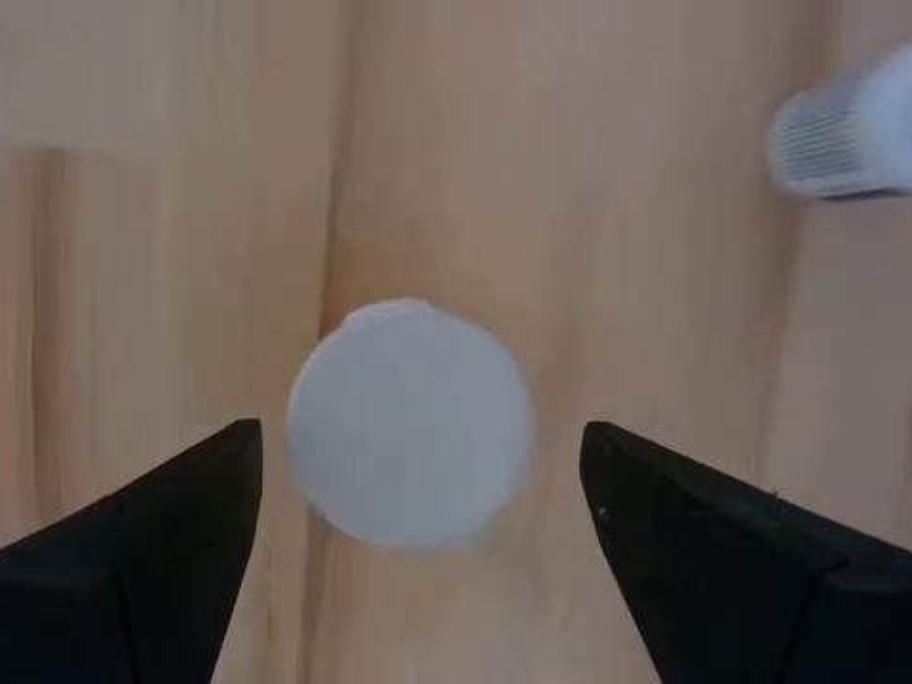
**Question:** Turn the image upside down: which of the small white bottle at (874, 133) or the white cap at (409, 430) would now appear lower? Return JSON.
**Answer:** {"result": "the small white bottle"}

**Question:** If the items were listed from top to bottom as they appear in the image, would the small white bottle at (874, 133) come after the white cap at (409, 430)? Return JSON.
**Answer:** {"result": "no"}

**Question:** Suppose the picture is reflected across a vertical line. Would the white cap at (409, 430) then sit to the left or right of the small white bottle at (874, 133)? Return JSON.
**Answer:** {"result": "right"}

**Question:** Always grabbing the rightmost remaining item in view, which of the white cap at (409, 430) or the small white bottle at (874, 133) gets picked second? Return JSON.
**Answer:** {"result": "the white cap"}

